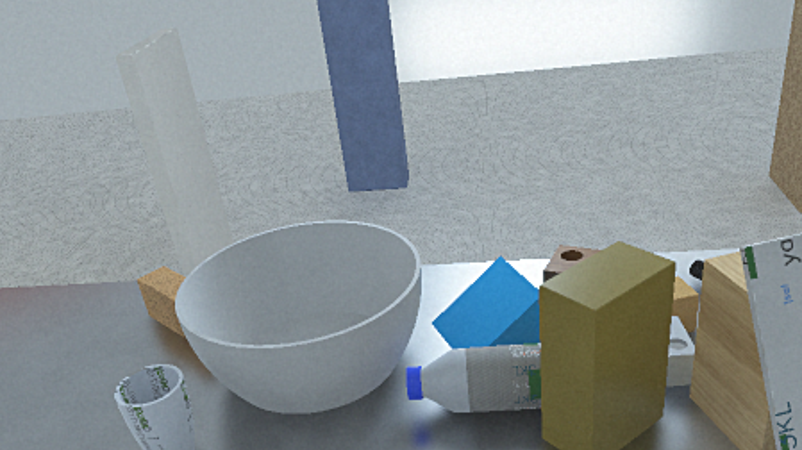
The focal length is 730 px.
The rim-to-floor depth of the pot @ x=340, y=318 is 98 millimetres.
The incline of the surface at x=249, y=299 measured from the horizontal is 68 deg.
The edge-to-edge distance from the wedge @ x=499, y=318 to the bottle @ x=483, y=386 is 35 millimetres.
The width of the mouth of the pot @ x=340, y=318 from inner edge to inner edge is 233 millimetres.
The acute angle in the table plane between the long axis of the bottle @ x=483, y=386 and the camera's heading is 84 deg.
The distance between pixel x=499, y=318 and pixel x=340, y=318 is 189 millimetres.
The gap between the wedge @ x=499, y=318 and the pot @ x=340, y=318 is 37 millimetres.
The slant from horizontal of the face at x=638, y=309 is 90 deg.
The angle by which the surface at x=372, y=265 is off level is 74 deg.
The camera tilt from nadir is 64 deg.
